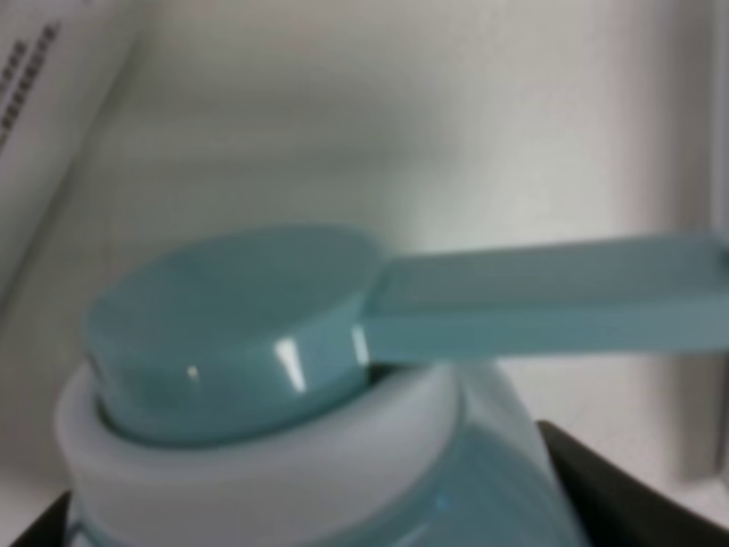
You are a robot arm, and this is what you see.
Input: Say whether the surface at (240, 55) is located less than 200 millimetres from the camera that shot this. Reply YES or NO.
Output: YES
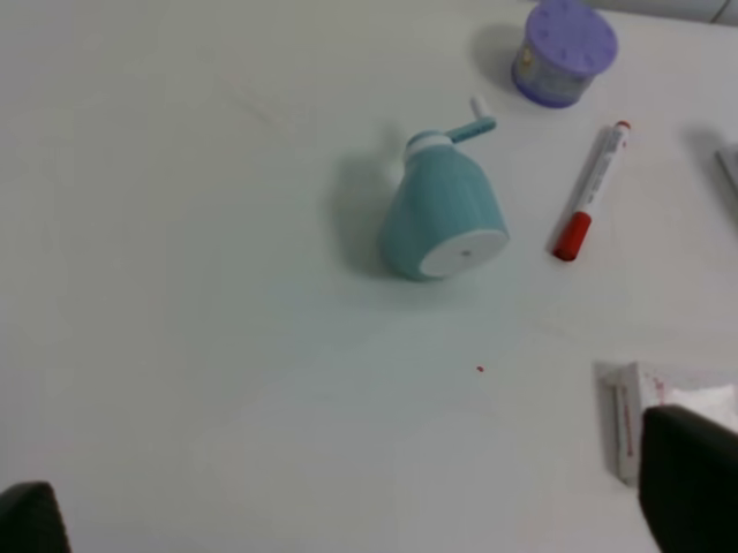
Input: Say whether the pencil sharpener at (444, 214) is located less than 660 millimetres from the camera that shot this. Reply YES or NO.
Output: YES
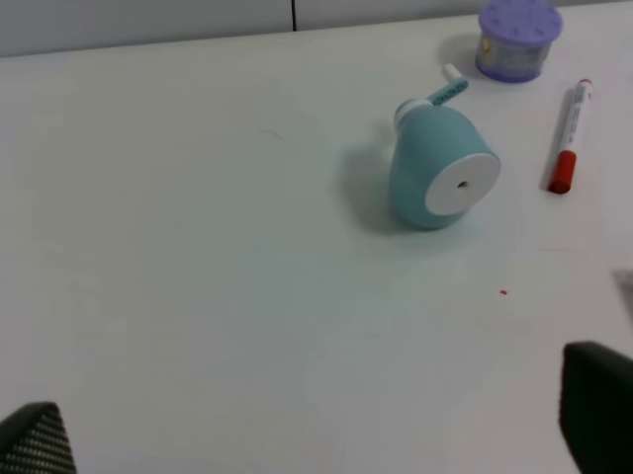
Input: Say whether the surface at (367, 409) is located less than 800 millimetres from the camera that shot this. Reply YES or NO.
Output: YES
